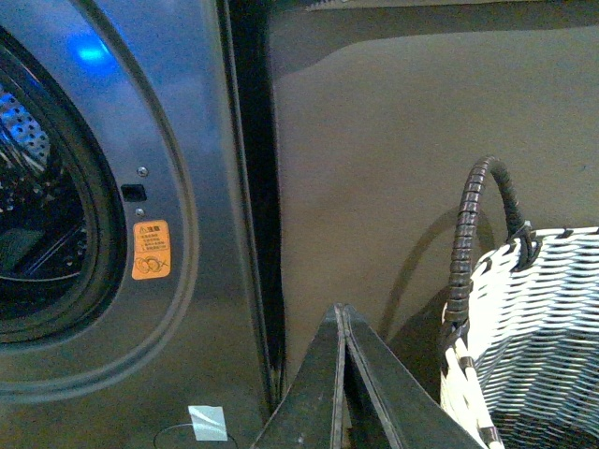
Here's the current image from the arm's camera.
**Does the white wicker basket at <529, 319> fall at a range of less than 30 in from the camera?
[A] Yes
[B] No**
[A] Yes

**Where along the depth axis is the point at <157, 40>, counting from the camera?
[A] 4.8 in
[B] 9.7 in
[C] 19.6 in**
[B] 9.7 in

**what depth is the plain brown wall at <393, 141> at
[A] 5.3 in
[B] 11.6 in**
[B] 11.6 in

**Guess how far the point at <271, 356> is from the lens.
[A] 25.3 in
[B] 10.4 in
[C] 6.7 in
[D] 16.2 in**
[D] 16.2 in

